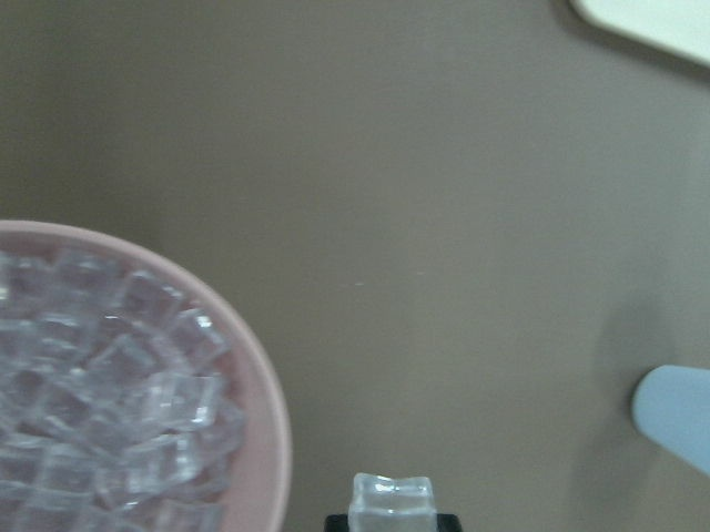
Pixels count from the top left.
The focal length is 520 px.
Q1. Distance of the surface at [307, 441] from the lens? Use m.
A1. 0.314 m

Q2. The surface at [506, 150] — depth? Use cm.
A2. 34.2 cm

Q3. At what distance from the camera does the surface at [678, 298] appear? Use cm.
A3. 40.5 cm

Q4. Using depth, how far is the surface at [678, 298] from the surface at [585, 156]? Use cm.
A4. 14.4 cm

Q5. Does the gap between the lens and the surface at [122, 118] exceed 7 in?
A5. yes

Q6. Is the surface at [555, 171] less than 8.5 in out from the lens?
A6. no

